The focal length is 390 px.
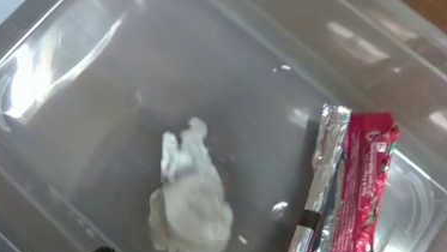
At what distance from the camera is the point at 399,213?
24.8 cm

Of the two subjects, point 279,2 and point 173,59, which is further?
point 173,59

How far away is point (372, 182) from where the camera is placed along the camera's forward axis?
20.6 centimetres

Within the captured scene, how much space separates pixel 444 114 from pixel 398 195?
0.075 m

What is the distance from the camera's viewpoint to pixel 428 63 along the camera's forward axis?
6.85 inches

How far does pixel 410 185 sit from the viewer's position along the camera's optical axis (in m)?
0.252

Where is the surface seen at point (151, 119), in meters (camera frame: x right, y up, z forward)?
(-0.047, 0.004, 0.261)

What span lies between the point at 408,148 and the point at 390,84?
6.2 centimetres

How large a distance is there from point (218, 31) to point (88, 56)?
91 mm

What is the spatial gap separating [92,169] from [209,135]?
0.078m

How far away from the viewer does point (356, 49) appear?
212 mm

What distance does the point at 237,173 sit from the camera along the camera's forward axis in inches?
9.95

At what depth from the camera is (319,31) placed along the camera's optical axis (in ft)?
0.743

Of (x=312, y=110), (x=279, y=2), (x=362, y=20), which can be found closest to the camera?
(x=362, y=20)

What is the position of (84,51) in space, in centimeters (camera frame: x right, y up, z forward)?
(-9.5, 5.1, 27.2)

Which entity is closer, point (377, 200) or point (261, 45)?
point (377, 200)

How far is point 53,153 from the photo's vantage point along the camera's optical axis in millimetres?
256

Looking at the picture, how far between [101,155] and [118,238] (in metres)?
0.054

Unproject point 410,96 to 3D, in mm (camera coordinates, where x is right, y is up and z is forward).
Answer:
(102, 16, 208)

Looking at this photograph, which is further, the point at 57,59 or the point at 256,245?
the point at 57,59

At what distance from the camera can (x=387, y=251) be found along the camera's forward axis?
0.243 metres

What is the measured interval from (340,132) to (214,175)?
0.077m

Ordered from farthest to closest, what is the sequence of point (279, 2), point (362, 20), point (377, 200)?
1. point (279, 2)
2. point (377, 200)
3. point (362, 20)
